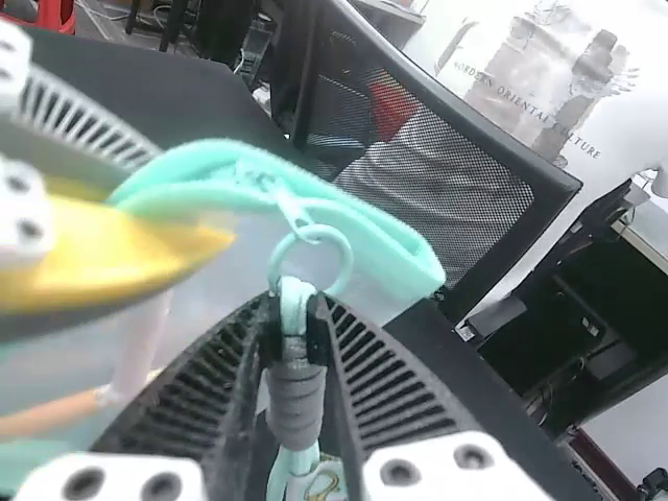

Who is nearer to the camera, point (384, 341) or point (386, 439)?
Point (386, 439).
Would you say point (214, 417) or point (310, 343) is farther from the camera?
Point (310, 343).
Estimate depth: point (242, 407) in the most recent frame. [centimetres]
8.9 cm.
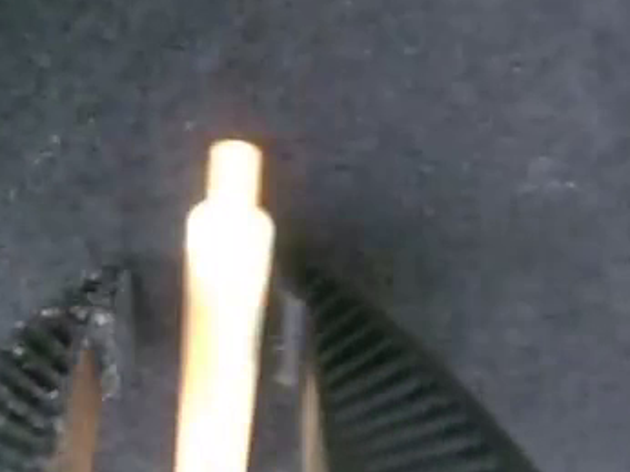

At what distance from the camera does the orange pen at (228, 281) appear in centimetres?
11.4 cm.
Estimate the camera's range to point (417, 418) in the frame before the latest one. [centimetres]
8.2 cm.
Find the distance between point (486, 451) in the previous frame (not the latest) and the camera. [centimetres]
7.2 cm.
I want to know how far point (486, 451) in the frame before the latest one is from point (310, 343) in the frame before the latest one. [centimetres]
5.6 cm.
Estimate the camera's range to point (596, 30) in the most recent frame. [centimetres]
10.1 cm.
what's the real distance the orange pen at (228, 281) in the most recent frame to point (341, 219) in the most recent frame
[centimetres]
1.8 cm.
